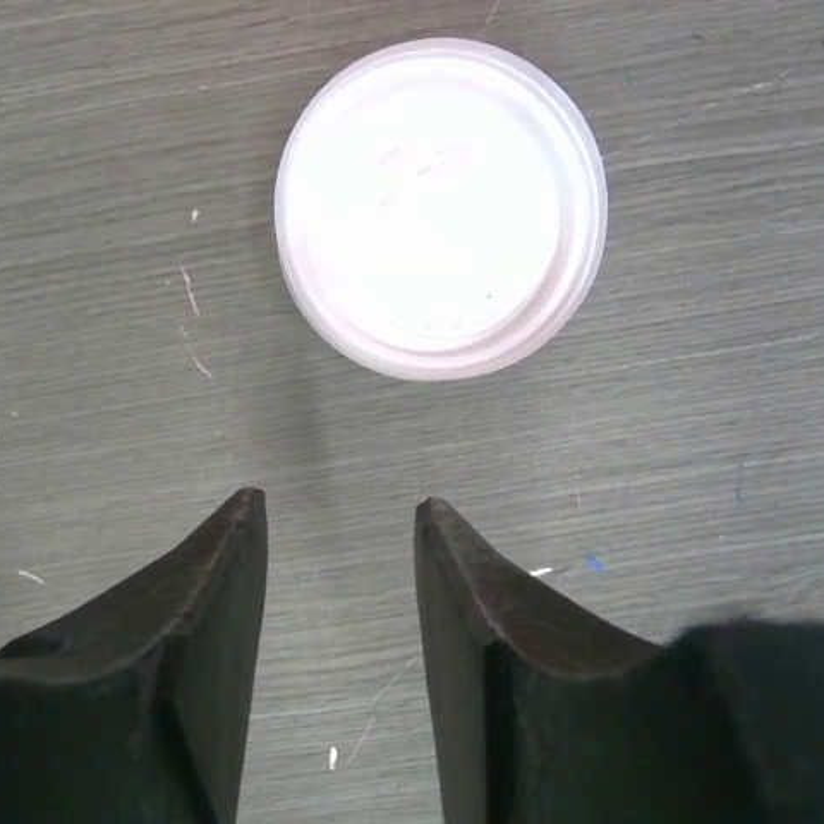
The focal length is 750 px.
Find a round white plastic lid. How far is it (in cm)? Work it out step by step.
Pixel: (440, 179)
Opposite edges: (275, 208), (606, 208)
Apparent size = 606 − 275 = 331 px
Physical size ≈ 9.2 cm
Depth = focal length × physical size / apparent size = 750 × 9.2 / 331 = 20.8 cm
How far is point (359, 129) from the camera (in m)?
0.204
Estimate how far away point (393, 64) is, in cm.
20.2
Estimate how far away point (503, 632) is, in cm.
7.9
